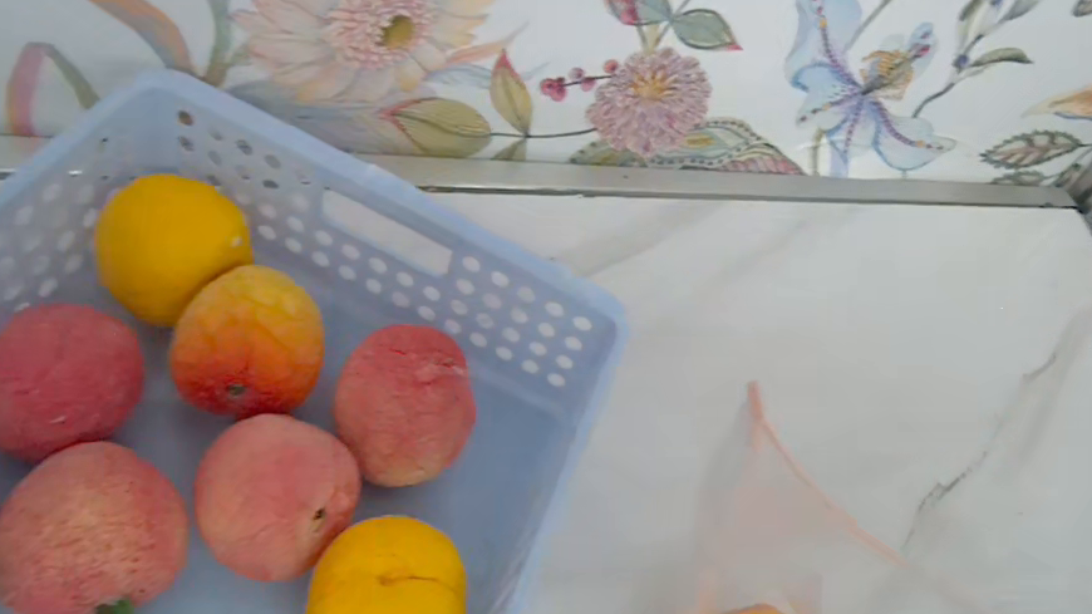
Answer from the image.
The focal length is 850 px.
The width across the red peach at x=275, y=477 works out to 57 mm.
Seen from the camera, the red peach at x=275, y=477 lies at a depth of 323 mm.
